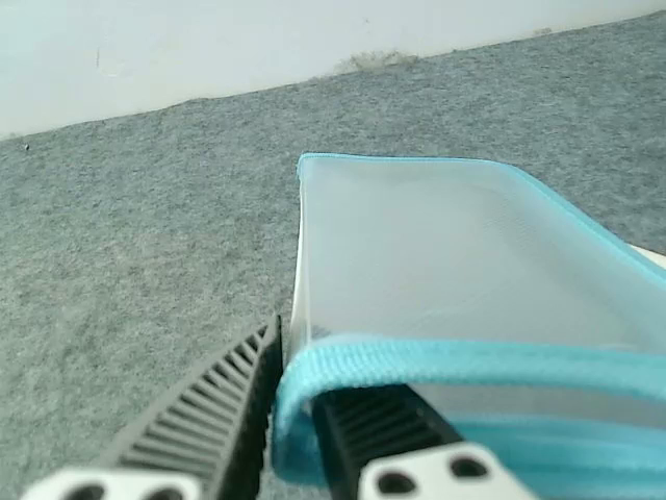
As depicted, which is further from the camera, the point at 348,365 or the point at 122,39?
the point at 122,39

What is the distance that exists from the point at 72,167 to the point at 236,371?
29.3cm

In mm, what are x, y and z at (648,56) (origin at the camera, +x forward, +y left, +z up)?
(298, -203, 122)

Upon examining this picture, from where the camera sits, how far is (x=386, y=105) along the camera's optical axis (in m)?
0.314

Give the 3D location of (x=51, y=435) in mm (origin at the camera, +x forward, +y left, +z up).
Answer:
(200, 119, -80)

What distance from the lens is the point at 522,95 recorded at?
29.2 cm

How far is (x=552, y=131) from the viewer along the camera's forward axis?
266 millimetres

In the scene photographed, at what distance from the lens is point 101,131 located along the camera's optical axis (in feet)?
1.166

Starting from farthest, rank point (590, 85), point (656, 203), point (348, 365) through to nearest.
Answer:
point (590, 85) > point (656, 203) > point (348, 365)

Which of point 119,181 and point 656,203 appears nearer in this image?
point 656,203

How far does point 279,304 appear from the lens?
0.728 feet

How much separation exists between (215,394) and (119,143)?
0.298 m

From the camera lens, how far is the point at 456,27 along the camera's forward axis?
0.354m

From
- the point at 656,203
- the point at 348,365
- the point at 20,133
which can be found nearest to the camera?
the point at 348,365

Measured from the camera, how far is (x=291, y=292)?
22.5cm

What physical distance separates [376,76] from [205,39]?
126 mm

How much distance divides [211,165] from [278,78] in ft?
0.330

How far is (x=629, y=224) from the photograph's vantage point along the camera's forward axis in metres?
0.218

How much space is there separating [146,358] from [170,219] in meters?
0.091

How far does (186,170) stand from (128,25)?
116 mm

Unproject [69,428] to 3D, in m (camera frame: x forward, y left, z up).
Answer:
(0.200, 0.111, -0.077)

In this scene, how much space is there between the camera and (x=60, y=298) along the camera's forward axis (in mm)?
251
